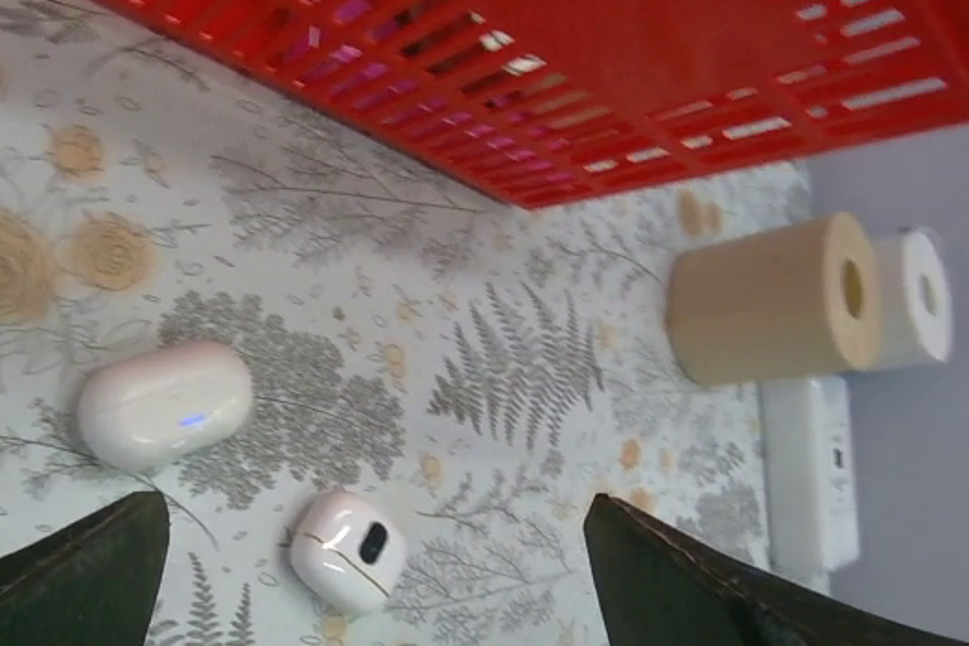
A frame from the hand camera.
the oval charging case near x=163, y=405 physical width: 3.8 centimetres
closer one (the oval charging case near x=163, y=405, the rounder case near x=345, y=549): the oval charging case
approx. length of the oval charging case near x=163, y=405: 6.6 centimetres
